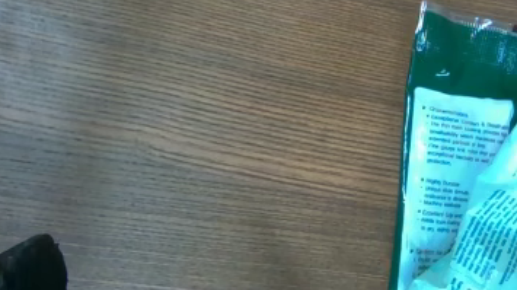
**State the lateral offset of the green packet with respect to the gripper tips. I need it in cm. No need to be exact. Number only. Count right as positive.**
10

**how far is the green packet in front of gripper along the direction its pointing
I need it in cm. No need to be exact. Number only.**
16

